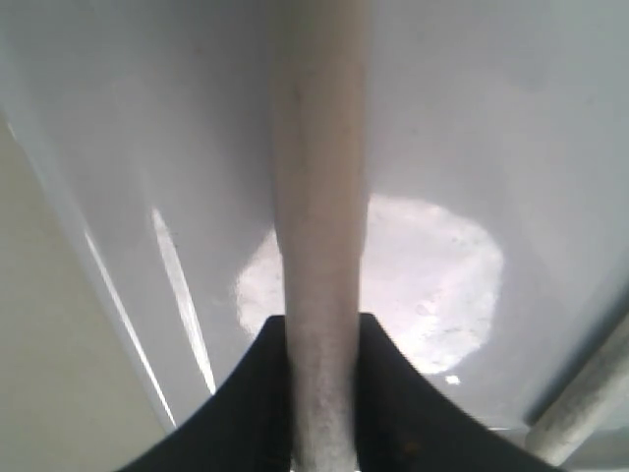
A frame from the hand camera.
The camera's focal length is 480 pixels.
I want to know how far point [306, 457] is from the camera.
about 9.8 cm
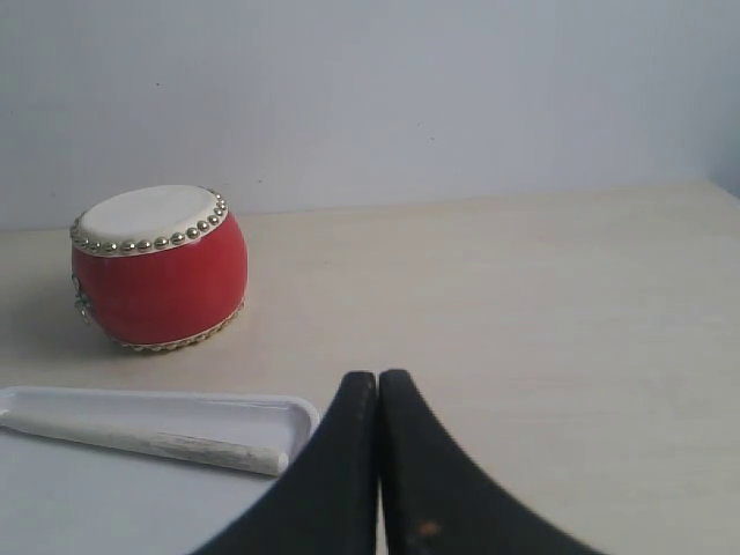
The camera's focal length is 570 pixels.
I want to know how far point [287, 479] is from the camera.
about 7.8 cm
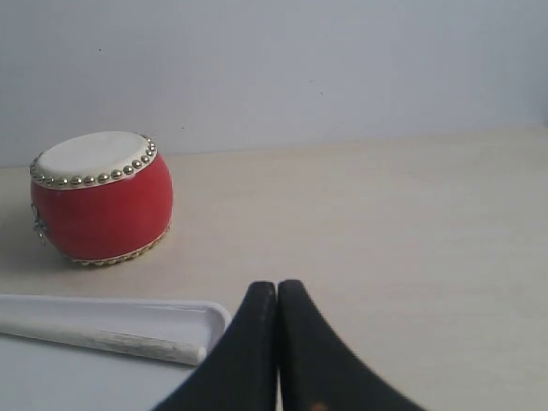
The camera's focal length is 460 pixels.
I want to know how far point [415, 103] is from the camera.
about 67.4 cm
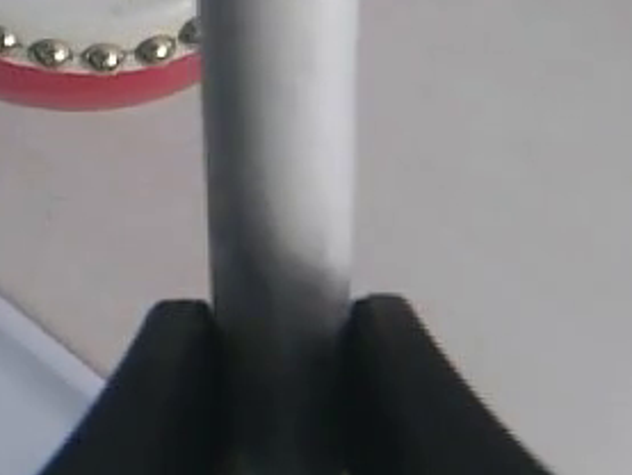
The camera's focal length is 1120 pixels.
I want to know how far point [347, 412] is from the camera.
about 11.1 cm
